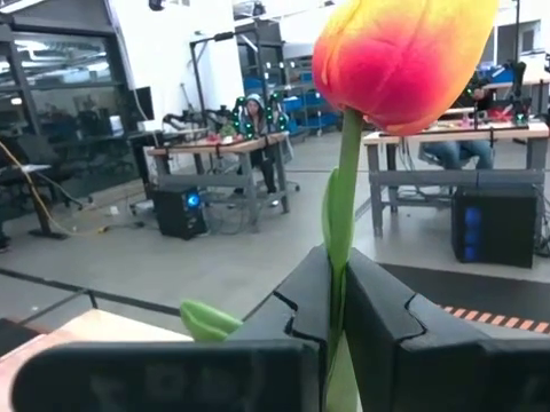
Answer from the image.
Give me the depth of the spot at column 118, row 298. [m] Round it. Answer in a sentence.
The depth is 2.7 m.
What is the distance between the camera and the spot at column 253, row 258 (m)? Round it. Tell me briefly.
Maybe 2.9 m.
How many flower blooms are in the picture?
There is one flower bloom.
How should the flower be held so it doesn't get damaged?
Grip it gently by the stem and avoid squeezing the petals.
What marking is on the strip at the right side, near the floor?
Orange diagonal stripes
